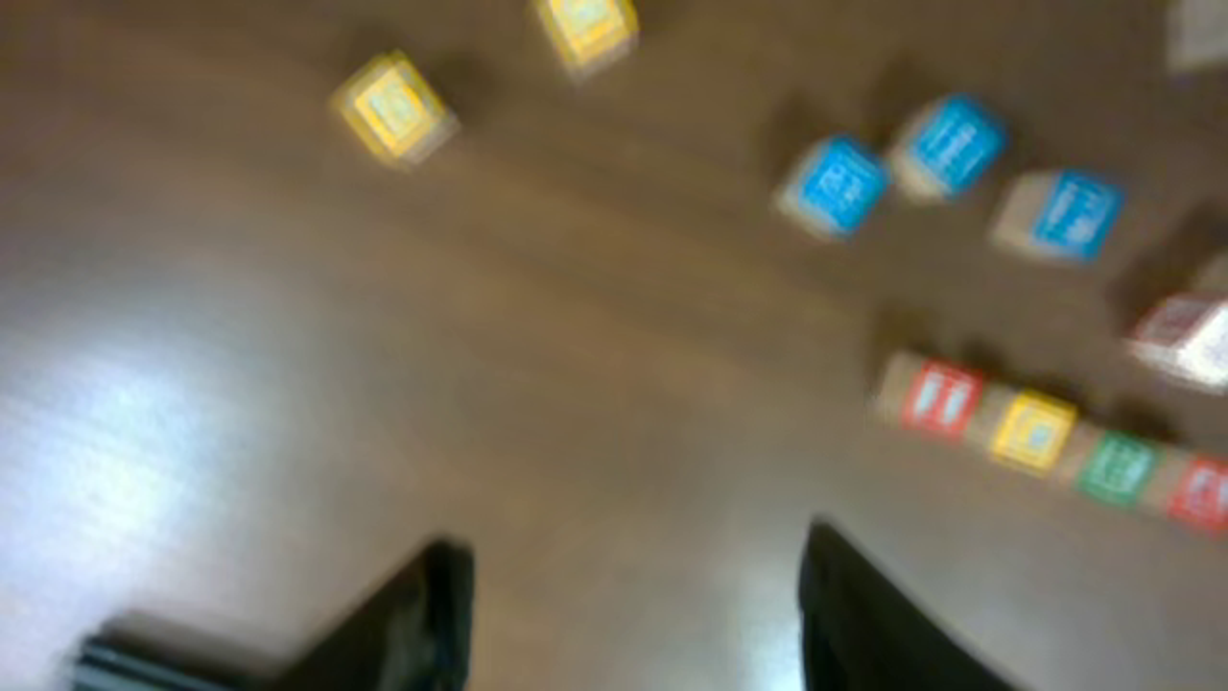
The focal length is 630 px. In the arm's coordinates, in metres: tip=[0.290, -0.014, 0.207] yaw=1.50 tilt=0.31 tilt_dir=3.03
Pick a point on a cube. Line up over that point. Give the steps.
Cube: pixel (829, 194)
Going straight down, the gripper lands at: (606, 348)
Error right in the image ≈ 0.098 m
Error up in the image ≈ 0.075 m
Image right, in the arm's axes = (cos(yaw), sin(yaw)) = (cos(1.50), sin(1.50)) = (0.071, 0.997)
Image up, in the arm's axes = (-sin(yaw), cos(yaw)) = (-0.997, 0.071)
Move = error right * image right + error up * image up = 0.098 * (0.071, 0.997) + 0.075 * (-0.997, 0.071) = (-0.068, 0.103) m
Goal = tip + move = (0.290, -0.014) + (-0.068, 0.103) = (0.222, 0.089) m
Distance to move = sqrt((-0.068)^2 + 0.103^2) = 0.123 m
Lined up before the move (within 0.02 m)? 0.123 >= 0.02, so no
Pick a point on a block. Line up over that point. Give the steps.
Block: pixel (1060, 212)
Going straight down, the gripper lands at: (606, 348)
Error right in the image ≈ 0.202 m
Error up in the image ≈ 0.068 m
Image right, in the arm's axes = (cos(yaw), sin(yaw)) = (cos(1.50), sin(1.50)) = (0.071, 0.997)
Image up, in the arm's axes = (-sin(yaw), cos(yaw)) = (-0.997, 0.071)
Move = error right * image right + error up * image up = 0.202 * (0.071, 0.997) + 0.068 * (-0.997, 0.071) = (-0.053, 0.206) m
Goal = tip + move = (0.290, -0.014) + (-0.053, 0.206) = (0.237, 0.192) m
Distance to move = sqrt((-0.053)^2 + 0.206^2) = 0.213 m
Lined up before the move (within 0.02 m)? 0.213 >= 0.02, so no
